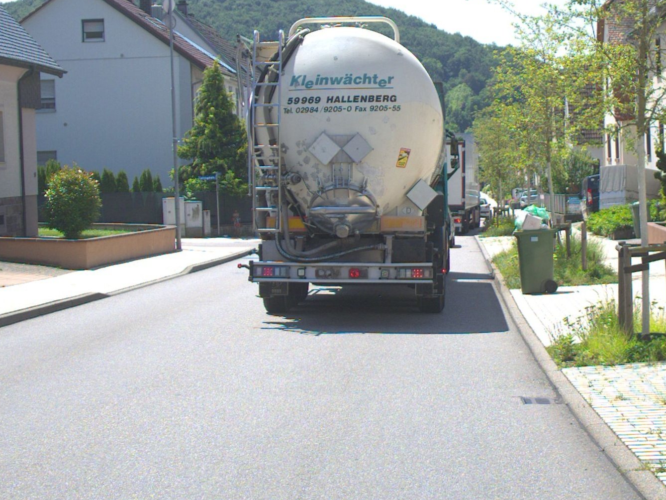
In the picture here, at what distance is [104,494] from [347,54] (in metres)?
12.6

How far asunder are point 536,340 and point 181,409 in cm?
716

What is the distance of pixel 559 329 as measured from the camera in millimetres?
20193

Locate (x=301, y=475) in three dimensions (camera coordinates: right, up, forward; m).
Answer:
(-0.18, -1.29, 9.86)

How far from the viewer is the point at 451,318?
23.0 metres

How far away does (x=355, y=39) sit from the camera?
21134 millimetres

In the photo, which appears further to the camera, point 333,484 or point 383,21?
point 383,21

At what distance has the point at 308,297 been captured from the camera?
80.6 ft

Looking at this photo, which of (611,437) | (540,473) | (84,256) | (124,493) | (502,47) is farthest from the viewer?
(84,256)

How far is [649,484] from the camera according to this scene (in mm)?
9164

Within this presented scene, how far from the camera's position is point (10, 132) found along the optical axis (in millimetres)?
43710

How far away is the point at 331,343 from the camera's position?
19222mm

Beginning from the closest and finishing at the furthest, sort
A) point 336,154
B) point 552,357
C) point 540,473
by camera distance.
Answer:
point 540,473 < point 552,357 < point 336,154

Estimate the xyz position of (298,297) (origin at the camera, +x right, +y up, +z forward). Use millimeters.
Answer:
(-466, -631, 23057)

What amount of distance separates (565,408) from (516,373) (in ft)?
9.09

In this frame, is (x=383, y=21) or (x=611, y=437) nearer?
(x=611, y=437)

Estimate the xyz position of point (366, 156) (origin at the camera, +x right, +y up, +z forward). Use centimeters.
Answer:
(41, 113, 2081)

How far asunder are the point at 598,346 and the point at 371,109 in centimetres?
539

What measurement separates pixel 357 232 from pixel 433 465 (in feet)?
35.8

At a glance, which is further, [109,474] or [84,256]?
[84,256]

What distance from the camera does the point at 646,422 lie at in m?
11.7

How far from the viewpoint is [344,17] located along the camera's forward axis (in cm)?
2153

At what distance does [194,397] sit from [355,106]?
7.72m
